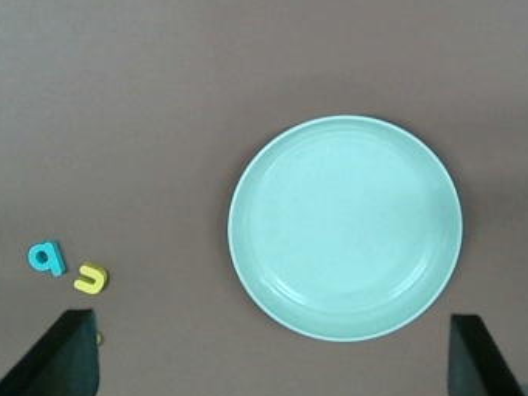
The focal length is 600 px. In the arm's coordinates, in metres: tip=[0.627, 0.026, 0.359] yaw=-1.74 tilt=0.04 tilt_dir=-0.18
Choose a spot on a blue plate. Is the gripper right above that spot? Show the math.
Blue plate: at (347, 214)
Going straight down, the gripper lands at: (301, 146)
Offset right in the image ~ 0.040 m
Offset up in the image ~ -0.062 m
Image right, in the arm's axes = (cos(yaw), sin(yaw)) = (cos(-1.74), sin(-1.74)) = (-0.168, -0.986)
Image up, in the arm's axes = (-sin(yaw), cos(yaw)) = (0.986, -0.168)
Move = offset right * image right + offset up * image up = 0.040 * (-0.168, -0.986) + (-0.062) * (0.986, -0.168) = (-0.068, -0.029) m
Target = tip + move = (0.627, 0.026) + (-0.068, -0.029) = (0.559, -0.003) m
Distance to move = sqrt((-0.068)**2 + (-0.029)**2) = 0.074 m
Lined up (within 0.02 m)? 0.074 >= 0.02, so no
